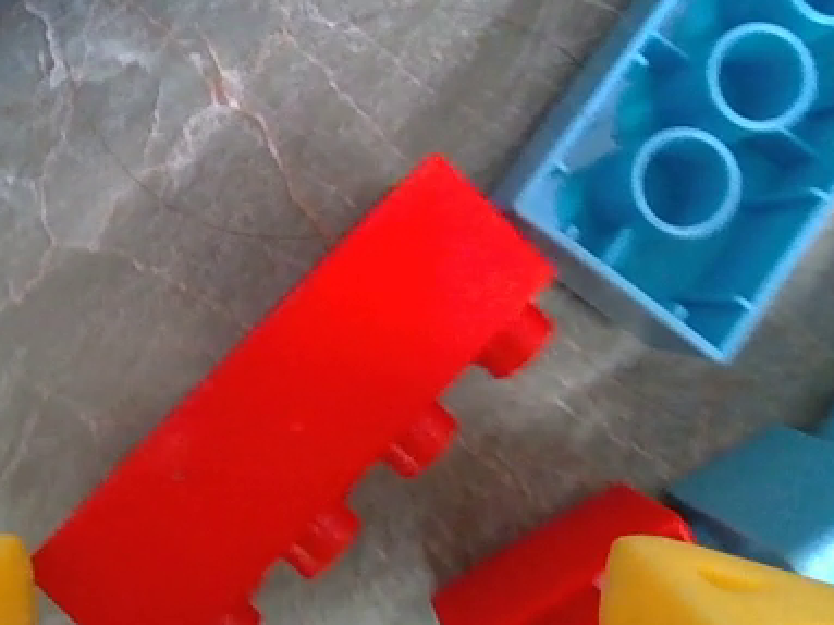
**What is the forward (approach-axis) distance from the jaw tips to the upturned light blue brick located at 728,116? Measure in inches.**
1.2

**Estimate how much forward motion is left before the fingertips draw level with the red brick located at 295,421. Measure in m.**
0.006

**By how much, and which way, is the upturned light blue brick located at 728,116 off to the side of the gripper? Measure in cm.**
right 4.9

